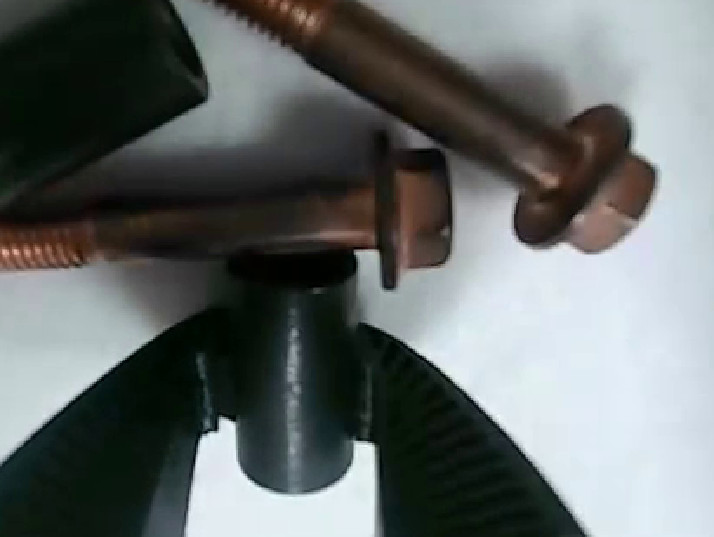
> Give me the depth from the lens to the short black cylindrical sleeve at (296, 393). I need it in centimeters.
10.5 cm
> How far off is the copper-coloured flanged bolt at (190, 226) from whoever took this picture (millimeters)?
102 mm
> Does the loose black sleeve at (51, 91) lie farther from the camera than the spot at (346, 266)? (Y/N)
N
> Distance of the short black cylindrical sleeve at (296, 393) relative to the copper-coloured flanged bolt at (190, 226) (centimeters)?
2.6 cm
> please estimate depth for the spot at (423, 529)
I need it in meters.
0.087 m
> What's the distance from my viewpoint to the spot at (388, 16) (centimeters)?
9.5 cm
